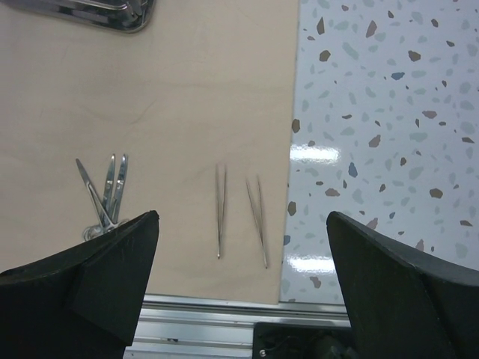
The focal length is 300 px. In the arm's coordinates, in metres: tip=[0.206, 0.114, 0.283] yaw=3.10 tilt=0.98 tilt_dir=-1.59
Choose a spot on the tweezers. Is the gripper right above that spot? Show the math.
Tweezers: pixel (257, 209)
Spot straight below the gripper: (252, 215)
Gap right in the image ≈ 0.007 m
Gap up in the image ≈ 0.009 m
Image right, in the arm's axes = (cos(yaw), sin(yaw)) = (cos(3.10), sin(3.10)) = (-0.999, 0.042)
Image up, in the arm's axes = (-sin(yaw), cos(yaw)) = (-0.042, -0.999)
Move = gap right * image right + gap up * image up = 0.007 * (-0.999, 0.042) + 0.009 * (-0.042, -0.999) = (-0.007, -0.009) m
Target = tip + move = (0.206, 0.114) + (-0.007, -0.009) = (0.199, 0.105) m
Distance to move = sqrt((-0.007)^2 + (-0.009)^2) = 0.011 m
Lined up (within 0.02 m)? 0.011 < 0.02, so yes
